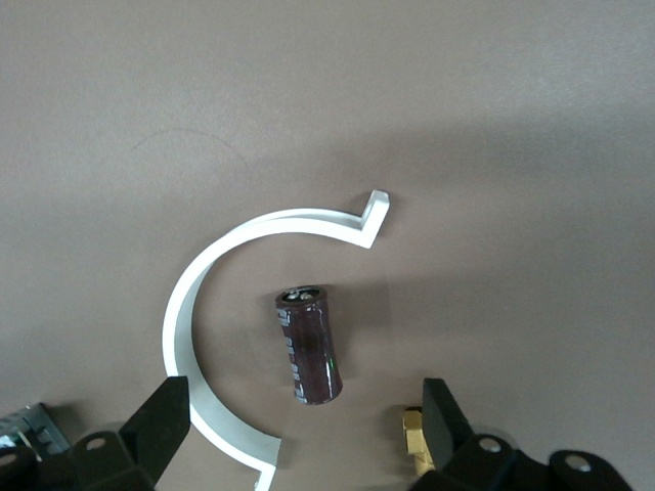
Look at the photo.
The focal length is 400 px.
**the electrolytic capacitor @ <308, 347> further than 360 mm from cam**
No.

**Which one is closer to the lens, point <69, 463> or point <476, 293>, in this image? Tell me briefly.**
Point <69, 463> sits closer.

**How far from the camera would you say the white C-shaped clamp @ <189, 318> is? No need to be exact. Tell me briefly.**
Looks like 240 mm.

**I'd like the distance from the camera to point <192, 249>. No need to be exact. Tell me briefly.**
Estimated at 232 mm.

